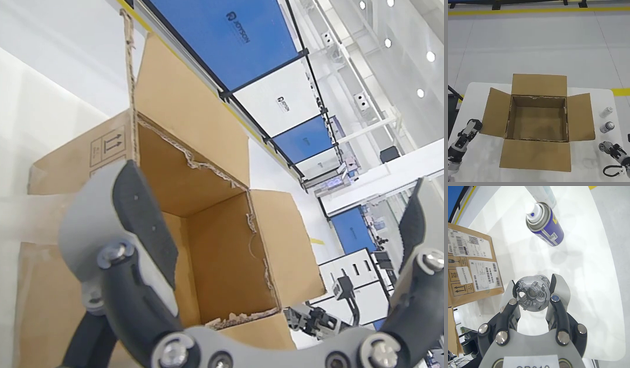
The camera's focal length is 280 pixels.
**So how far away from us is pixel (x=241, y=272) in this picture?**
512mm

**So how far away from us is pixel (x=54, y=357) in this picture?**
263mm

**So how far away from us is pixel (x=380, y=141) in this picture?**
6088mm

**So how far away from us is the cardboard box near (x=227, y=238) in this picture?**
546mm

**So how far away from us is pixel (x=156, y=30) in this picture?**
2348mm

